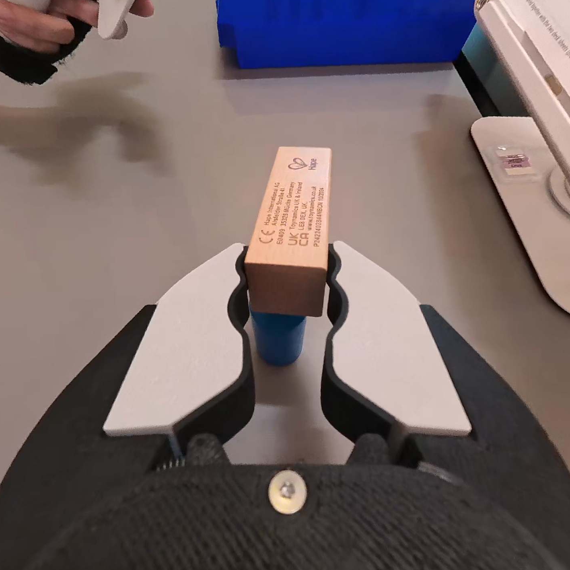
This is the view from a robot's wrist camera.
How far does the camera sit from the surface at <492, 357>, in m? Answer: 0.21
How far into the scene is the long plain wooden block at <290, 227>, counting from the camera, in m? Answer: 0.12
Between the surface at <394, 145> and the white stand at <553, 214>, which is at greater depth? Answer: surface at <394, 145>
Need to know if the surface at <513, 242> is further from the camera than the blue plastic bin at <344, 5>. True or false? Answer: false
